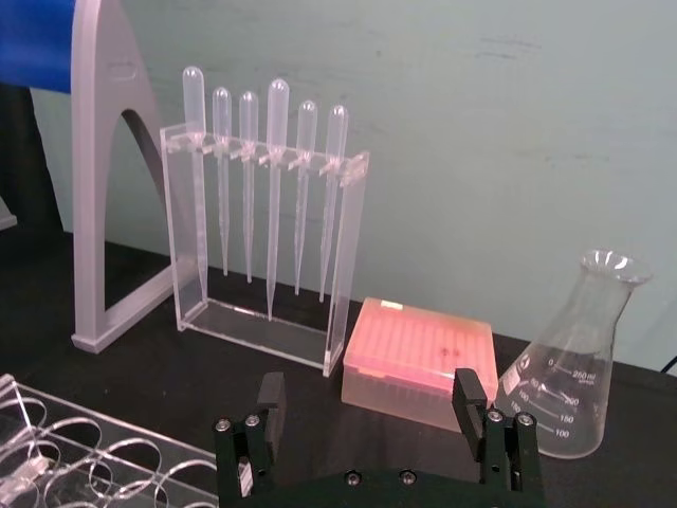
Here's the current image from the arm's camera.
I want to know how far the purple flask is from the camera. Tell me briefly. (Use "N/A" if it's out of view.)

N/A

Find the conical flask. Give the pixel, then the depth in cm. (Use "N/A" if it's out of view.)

(569, 365), 28.9 cm

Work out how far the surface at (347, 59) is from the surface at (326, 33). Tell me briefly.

My estimate is 5.0 cm.

